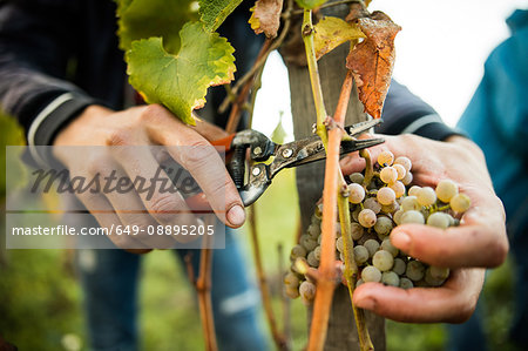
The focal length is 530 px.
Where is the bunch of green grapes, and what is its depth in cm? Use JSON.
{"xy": [378, 227], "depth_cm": 33.2}
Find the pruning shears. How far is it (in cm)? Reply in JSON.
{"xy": [279, 159], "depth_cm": 37.9}
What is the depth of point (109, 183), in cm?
40.4
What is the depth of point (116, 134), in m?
0.390
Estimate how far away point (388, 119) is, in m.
0.443
